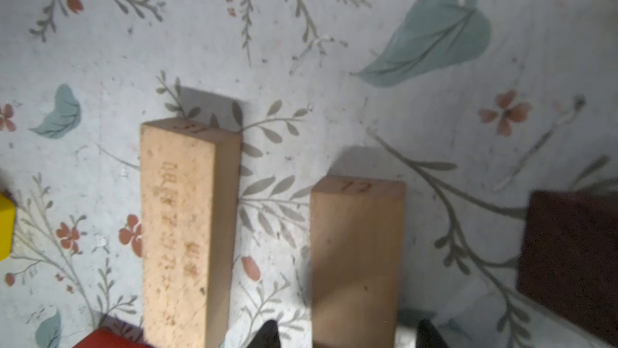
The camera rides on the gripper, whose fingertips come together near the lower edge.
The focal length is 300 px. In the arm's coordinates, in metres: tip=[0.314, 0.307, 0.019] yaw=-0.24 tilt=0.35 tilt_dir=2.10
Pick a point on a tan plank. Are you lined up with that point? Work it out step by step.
Tan plank: pixel (355, 257)
Spot straight below the gripper: (344, 337)
Offset right in the image ≈ 0.004 m
Offset up in the image ≈ 0.030 m
Image right, in the arm's axes = (cos(yaw), sin(yaw)) = (cos(-0.24), sin(-0.24)) = (0.971, -0.238)
Image up, in the arm's axes = (-sin(yaw), cos(yaw)) = (0.238, 0.971)
Move = offset right × image right + offset up × image up = 0.004 × (0.971, -0.238) + 0.030 × (0.238, 0.971) = (0.011, 0.028) m
New position = tip + move = (0.314, 0.307) + (0.011, 0.028) = (0.325, 0.335) m
Distance to move = √(0.011² + 0.028²) = 0.030 m
Lined up (within 0.02 m)? 0.030 ≥ 0.02, so no
